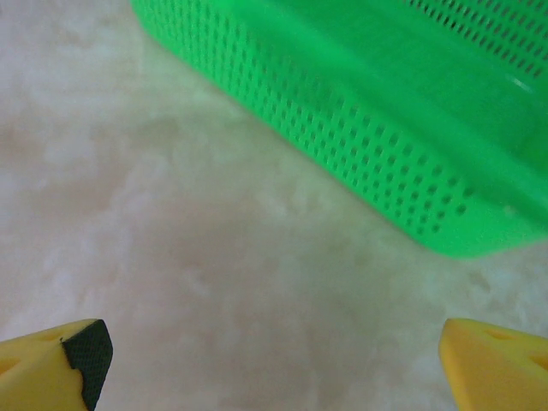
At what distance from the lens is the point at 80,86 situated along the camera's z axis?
0.231 meters

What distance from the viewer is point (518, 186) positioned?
0.336 feet

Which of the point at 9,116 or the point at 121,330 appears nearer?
the point at 121,330

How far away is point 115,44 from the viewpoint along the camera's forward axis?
0.845ft

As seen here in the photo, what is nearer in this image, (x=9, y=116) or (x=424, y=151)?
(x=424, y=151)

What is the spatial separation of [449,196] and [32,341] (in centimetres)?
15.1

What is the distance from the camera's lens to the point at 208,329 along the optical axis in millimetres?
161

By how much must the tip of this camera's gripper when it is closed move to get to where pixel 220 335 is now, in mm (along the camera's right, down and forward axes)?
(-26, 25, 67)

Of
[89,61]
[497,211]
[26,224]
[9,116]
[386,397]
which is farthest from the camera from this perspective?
[89,61]

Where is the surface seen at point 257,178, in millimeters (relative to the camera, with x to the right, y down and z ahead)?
(-10, -19, 209)

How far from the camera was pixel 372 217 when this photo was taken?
0.674 ft

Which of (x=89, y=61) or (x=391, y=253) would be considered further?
(x=89, y=61)

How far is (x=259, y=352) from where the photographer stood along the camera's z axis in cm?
15.8

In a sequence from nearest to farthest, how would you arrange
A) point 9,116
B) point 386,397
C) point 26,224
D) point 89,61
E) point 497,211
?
point 497,211 < point 386,397 < point 26,224 < point 9,116 < point 89,61

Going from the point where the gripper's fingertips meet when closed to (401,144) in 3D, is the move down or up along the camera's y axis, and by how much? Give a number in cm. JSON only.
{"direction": "up", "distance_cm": 6.2}

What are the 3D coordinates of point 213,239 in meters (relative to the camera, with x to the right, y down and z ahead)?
(-0.033, 0.016, 0.185)

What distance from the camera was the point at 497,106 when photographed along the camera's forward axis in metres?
0.252

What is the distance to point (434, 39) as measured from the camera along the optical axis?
11.30 inches

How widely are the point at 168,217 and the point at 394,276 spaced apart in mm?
130

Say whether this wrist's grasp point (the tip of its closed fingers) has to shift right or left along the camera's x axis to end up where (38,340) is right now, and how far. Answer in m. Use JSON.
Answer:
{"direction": "left", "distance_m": 0.055}

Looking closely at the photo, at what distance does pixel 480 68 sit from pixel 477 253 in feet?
0.600

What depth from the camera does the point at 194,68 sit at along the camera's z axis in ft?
0.769

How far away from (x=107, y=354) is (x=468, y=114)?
26.7cm

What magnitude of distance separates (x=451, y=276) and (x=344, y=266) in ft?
0.207

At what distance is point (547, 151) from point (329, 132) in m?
0.161

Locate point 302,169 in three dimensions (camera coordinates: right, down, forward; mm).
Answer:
(18, -26, 217)

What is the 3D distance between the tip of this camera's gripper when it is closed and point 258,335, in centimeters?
7.4
